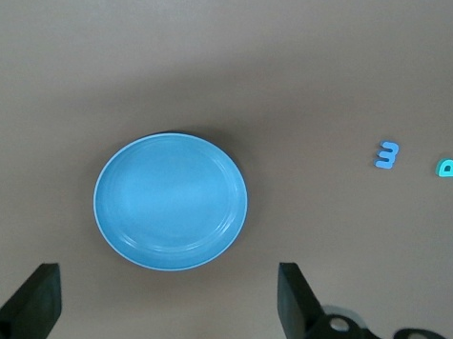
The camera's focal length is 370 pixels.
how much to nudge the hand left or right for the blue plate at pixel 170,198
[A] left by 2 centimeters
[B] right by 2 centimeters

[A] left by 2 centimeters

What is the distance between the camera and the blue plate at pixel 170,198?
[A] 49 centimeters
[B] 25 centimeters

[A] 49 centimeters

